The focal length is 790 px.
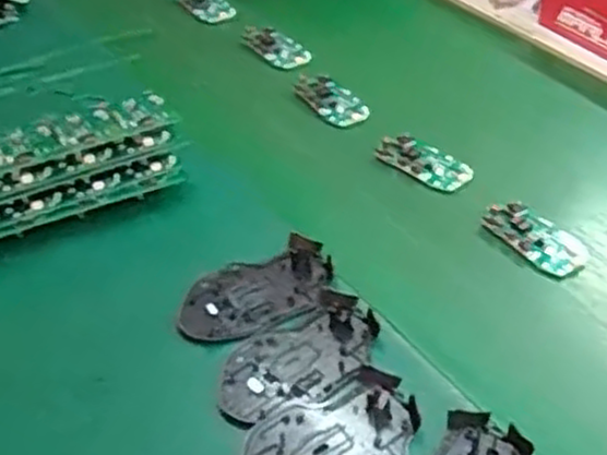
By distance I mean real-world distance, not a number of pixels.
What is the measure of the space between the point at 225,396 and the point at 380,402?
0.338 ft

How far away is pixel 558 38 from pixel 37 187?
0.579 m

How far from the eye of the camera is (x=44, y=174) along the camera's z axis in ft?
2.230

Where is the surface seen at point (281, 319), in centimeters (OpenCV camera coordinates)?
(-1.3, 6.6, 58.3)

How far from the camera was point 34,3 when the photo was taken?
1031 mm

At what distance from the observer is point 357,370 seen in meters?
0.531

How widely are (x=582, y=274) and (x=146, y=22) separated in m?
0.657

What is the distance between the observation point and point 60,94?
2.876 ft

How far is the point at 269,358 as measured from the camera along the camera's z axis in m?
0.555

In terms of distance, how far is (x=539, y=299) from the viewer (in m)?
0.581

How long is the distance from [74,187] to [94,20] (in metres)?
0.406

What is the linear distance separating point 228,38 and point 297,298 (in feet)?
1.509

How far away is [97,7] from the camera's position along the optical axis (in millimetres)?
1047

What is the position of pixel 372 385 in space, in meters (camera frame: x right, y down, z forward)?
(0.047, 0.104, 0.517)

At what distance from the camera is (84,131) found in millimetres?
698

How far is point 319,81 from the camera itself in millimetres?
845

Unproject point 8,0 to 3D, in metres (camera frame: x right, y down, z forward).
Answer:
(-0.343, -0.271, 1.013)
